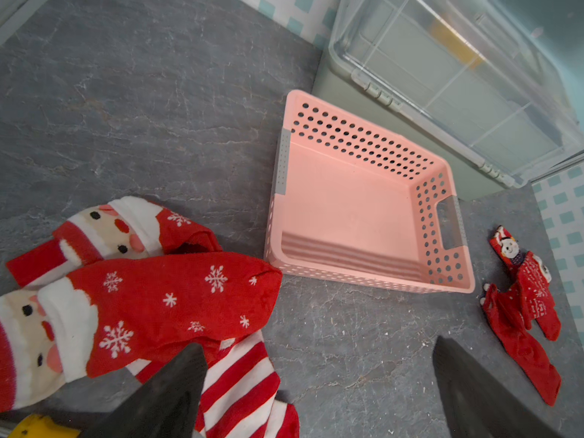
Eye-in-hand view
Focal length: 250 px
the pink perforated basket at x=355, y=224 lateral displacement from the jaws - Right: 5.9 centimeters.
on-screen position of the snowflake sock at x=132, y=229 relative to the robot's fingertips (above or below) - Above.
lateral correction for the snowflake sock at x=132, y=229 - Left.
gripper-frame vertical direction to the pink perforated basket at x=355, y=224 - Down.
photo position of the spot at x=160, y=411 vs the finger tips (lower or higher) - Lower.
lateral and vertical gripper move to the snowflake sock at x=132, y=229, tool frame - Left: 17.4 centimeters; down: 2.7 centimeters.
